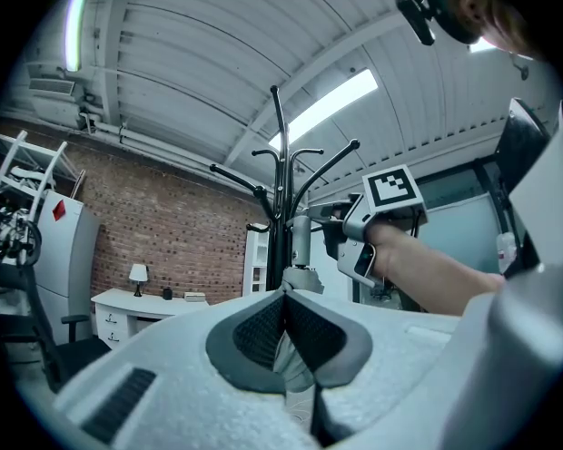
What's the 3D distance the stand near (x=280, y=177) to the spot at (x=164, y=219) (meters)? Reply in plain English.
About 1.96 metres.
Which is further into the scene, the spot at (x=164, y=219) or the stand near (x=280, y=177)? Reply in plain English.
the spot at (x=164, y=219)
The spot at (x=363, y=203) vs the spot at (x=331, y=289): is the first one farther from the camera?
no
Please tell me the depth of the spot at (x=234, y=239) as seen from the camera. Give it in meters. Reply in plain English.
Approximately 2.15 metres.
Any idea how far the spot at (x=234, y=239) is from the spot at (x=331, y=289) (meters)? Reply in plain English.
1.87 metres
Compare the depth of the spot at (x=398, y=132) and the spot at (x=272, y=191). Which is farther? Reply in plain English.
The spot at (x=272, y=191) is farther.
Tell me how far into the scene the spot at (x=333, y=276) sits, measured from the camera. Give it in meters. Reply in plain English.
It's about 2.25 metres away.
